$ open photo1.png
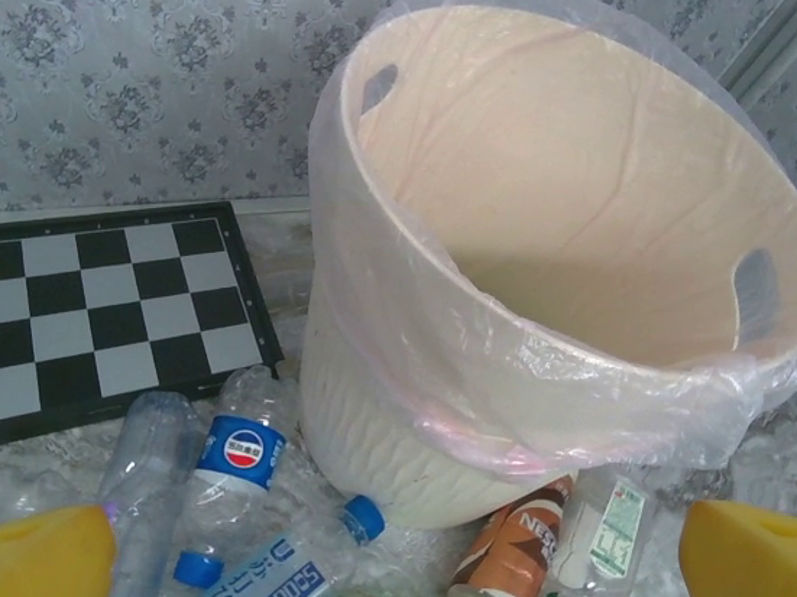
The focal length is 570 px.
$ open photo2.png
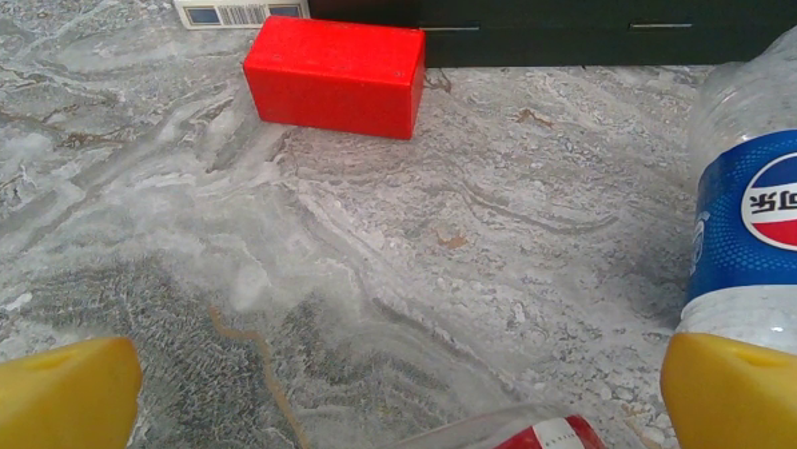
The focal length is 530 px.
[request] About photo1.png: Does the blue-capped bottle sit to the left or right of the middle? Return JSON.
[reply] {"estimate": "left"}
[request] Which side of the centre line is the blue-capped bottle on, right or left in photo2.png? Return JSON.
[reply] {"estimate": "right"}
